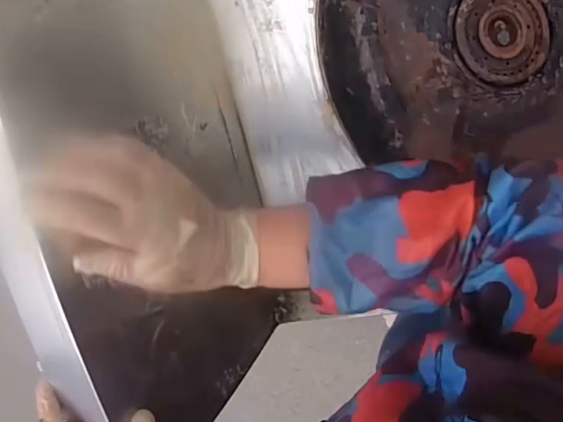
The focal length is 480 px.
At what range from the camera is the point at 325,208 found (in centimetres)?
34.7

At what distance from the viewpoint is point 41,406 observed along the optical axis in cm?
29.8

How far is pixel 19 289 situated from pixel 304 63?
1.286 ft

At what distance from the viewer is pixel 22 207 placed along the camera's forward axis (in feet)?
0.843

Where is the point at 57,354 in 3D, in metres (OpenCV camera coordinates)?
(-0.146, 0.103, 0.291)

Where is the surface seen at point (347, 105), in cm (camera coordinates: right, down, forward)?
(6.8, -10.2, 46.5)

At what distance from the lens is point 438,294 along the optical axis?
334 millimetres

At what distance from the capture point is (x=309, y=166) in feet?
1.876

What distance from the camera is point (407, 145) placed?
0.455 m

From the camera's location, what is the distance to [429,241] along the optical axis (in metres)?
0.311

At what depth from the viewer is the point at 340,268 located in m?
0.326

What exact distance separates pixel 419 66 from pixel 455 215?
258 millimetres

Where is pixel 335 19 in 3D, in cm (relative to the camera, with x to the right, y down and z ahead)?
(5.8, -17.9, 43.1)

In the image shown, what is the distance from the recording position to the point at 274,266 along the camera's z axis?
34.5 cm

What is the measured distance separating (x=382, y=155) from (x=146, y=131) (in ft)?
0.757
